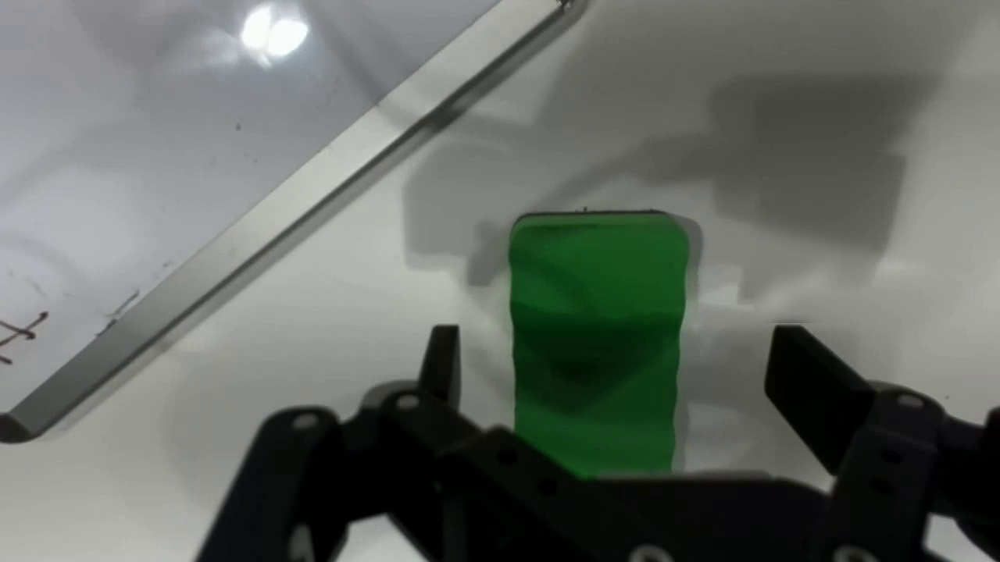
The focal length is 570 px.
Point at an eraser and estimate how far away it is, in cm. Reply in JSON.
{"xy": [598, 273], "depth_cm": 17.5}
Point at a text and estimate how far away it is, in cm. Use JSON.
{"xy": [22, 327], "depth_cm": 20.8}
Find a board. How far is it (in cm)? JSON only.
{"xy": [155, 172], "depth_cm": 18.8}
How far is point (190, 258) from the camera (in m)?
0.196
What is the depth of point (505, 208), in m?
0.192
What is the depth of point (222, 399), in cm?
22.3
